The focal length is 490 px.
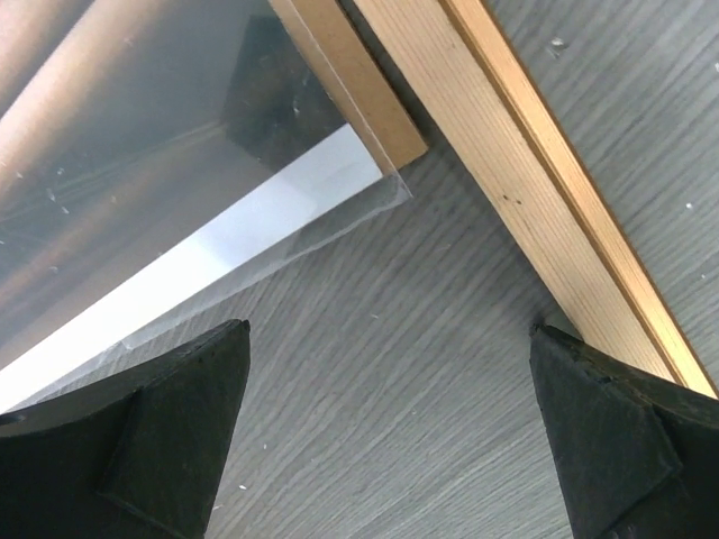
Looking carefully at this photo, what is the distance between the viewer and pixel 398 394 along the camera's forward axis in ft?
0.577

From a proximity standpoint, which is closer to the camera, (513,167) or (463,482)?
(513,167)

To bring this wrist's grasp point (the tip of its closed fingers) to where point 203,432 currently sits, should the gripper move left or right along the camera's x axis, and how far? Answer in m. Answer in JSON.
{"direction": "left", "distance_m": 0.046}

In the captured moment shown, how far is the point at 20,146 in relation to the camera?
16.9 cm

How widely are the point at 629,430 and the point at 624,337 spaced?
2.12 inches

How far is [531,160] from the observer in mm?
117

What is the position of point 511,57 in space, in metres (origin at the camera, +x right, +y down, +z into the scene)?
(0.036, -0.050, 0.112)

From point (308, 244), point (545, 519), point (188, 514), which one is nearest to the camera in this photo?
point (188, 514)

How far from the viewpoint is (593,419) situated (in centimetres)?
10.0

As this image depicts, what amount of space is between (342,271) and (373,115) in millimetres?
52

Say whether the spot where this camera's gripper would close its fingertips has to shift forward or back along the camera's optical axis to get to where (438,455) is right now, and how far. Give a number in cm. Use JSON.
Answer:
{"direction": "forward", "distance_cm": 3.6}

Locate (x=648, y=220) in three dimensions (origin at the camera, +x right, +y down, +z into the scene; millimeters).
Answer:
(76, -13, 121)

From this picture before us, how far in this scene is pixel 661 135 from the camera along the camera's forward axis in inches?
4.37

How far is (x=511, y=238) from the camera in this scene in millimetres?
135

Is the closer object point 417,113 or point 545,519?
point 417,113

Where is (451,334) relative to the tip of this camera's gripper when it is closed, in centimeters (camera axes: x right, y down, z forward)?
(2.0, 0.2, 0.8)

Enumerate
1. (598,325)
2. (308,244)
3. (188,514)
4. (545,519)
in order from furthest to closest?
(545,519) > (308,244) > (598,325) > (188,514)

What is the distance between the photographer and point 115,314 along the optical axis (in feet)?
0.640

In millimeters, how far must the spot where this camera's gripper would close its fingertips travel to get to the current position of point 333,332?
29

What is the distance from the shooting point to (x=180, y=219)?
0.535 feet

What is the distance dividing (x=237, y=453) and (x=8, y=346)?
11.2cm

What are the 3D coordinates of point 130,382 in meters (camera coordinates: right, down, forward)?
(-0.044, 0.022, 0.098)

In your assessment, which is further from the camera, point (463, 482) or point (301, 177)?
point (463, 482)

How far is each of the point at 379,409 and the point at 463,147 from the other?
105 millimetres

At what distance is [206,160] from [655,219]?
0.420ft

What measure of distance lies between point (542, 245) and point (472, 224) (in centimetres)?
2.0

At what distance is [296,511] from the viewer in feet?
0.755
